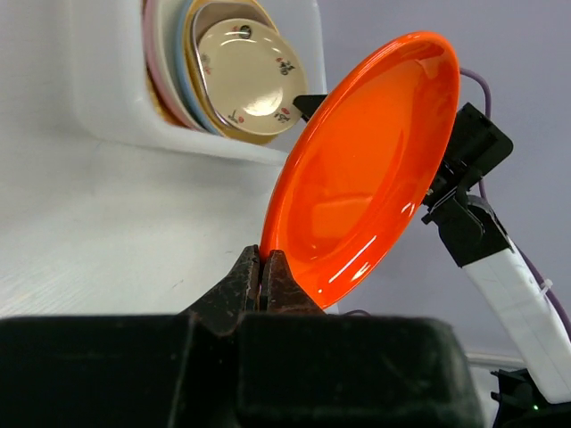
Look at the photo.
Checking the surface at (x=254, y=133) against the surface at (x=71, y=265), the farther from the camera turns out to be the surface at (x=254, y=133).
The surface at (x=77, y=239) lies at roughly 13.1 inches from the camera.
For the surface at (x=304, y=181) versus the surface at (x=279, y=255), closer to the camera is the surface at (x=279, y=255).
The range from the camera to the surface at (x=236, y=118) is 16.8 inches.
